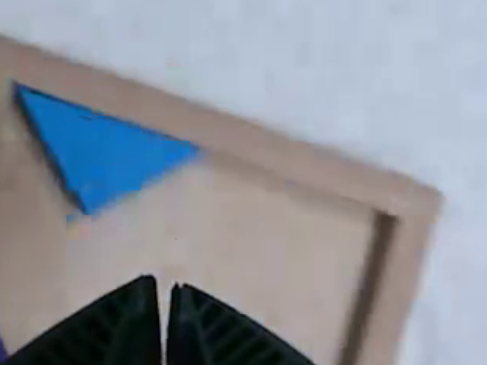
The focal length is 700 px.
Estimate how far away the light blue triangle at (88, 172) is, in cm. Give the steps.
Real size ≈ 2.5 cm
Edges: (77, 207), (108, 115)
Apparent size = √((108 - 77)² + (207 - 115)²) = 97 px
Depth = focal length · real size / apparent size = 700 · 2.5 / 97 = 18.0 cm
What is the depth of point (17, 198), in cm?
17.8
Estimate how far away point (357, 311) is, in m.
0.188
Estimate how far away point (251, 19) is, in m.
0.182
